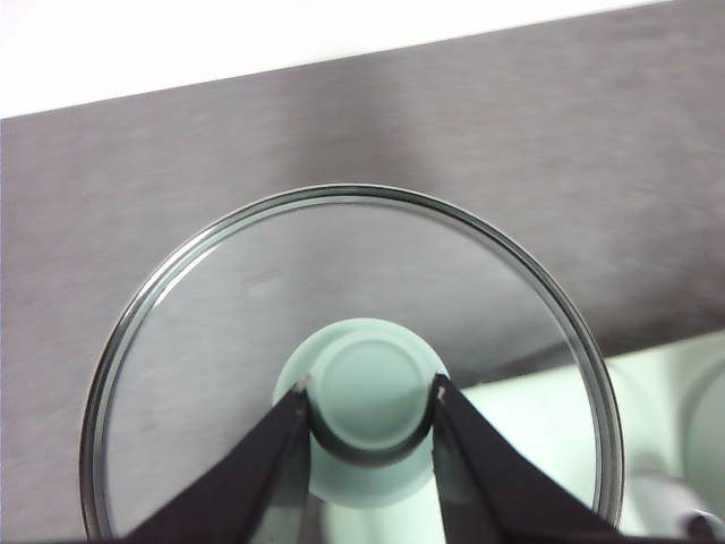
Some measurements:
- the point at (629, 126) depth from viewpoint: 45cm
- farther target (the point at (315, 473), the point at (621, 19)): the point at (621, 19)
- the point at (691, 474) camera distance: 29cm
- nearer to lens (the point at (175, 453) / the point at (488, 476)): the point at (488, 476)
